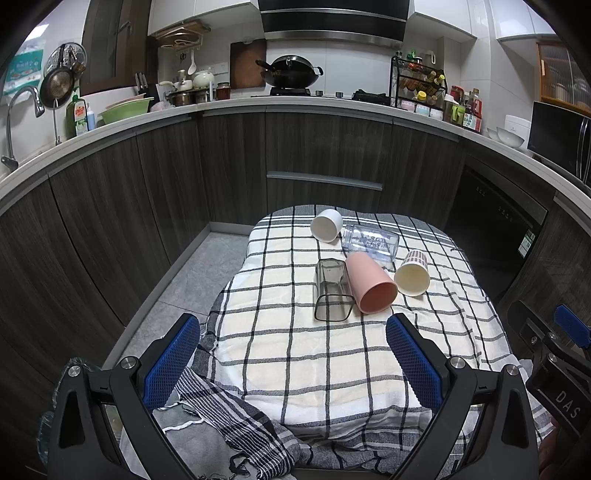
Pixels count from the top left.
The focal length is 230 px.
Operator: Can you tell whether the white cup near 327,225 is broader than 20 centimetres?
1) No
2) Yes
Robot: 1) No
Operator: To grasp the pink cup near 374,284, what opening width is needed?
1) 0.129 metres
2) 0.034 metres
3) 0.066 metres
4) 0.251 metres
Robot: 3) 0.066 metres
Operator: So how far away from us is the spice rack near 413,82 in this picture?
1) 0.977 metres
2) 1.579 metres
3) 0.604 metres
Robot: 1) 0.977 metres
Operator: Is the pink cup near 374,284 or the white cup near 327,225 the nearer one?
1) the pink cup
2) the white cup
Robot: 1) the pink cup
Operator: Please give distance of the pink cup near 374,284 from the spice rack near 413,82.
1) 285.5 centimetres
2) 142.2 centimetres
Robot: 2) 142.2 centimetres
